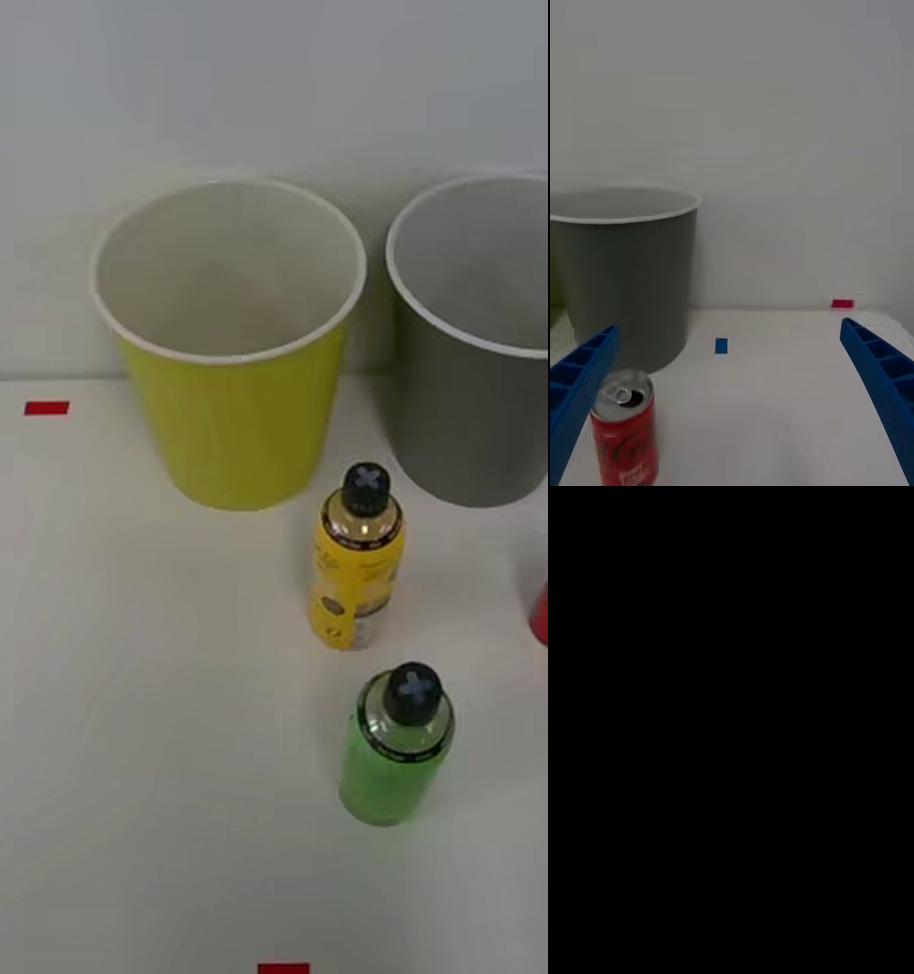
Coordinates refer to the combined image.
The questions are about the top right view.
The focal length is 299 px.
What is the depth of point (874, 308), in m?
0.600
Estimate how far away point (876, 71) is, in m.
0.438
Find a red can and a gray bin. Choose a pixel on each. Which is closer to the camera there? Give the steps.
Red can: at (624, 437), depth ≈ 23.9 cm
Gray bin: at (626, 273), depth ≈ 33.7 cm
Compare the depths: 23.9 < 33.7
Closer: red can
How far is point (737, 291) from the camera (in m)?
0.569
